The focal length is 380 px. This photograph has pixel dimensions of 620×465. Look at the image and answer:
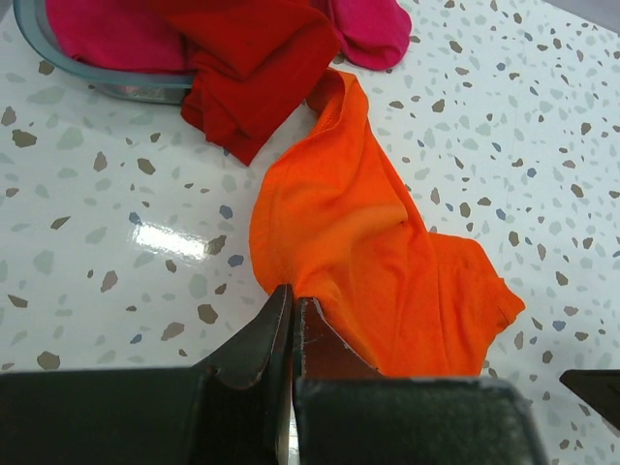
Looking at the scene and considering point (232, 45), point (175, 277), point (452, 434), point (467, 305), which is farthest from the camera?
point (467, 305)

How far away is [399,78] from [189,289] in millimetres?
355

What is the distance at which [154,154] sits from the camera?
15.08 inches

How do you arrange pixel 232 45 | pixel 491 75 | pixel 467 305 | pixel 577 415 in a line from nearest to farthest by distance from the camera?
pixel 232 45 < pixel 467 305 < pixel 577 415 < pixel 491 75

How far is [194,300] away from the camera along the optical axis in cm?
35.8

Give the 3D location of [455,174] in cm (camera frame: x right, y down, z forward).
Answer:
(17.0, -7.4, 45.8)

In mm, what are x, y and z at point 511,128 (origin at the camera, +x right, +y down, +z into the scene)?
(258, -142, 495)

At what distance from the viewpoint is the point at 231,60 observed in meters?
0.302

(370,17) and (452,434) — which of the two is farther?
(370,17)

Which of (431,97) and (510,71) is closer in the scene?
(431,97)

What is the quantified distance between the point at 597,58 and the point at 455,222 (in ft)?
1.253

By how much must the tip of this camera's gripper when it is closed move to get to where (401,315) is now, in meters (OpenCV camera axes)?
(0.088, 0.051, 0.207)

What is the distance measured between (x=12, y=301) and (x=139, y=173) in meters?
0.157

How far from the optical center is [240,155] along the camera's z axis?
0.389m

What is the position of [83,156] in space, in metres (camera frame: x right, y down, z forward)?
(-0.228, -0.078, 0.367)

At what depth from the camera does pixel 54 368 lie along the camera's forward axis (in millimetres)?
320

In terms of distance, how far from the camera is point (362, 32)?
1.443 feet

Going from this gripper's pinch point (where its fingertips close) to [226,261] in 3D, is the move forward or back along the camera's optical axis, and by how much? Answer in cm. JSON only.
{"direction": "forward", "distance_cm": 22.5}

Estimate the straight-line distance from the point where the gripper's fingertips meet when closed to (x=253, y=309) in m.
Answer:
0.231

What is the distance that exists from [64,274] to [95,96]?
0.184 m

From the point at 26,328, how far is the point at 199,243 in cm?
16.1

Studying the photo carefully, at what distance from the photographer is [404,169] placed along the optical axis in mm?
444

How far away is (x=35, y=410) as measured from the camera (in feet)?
0.102

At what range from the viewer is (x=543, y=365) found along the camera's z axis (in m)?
0.423

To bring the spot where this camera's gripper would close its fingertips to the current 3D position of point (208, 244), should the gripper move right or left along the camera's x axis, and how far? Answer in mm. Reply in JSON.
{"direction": "left", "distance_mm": 98}

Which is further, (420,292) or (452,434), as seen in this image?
(420,292)

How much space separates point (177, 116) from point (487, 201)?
0.371 meters
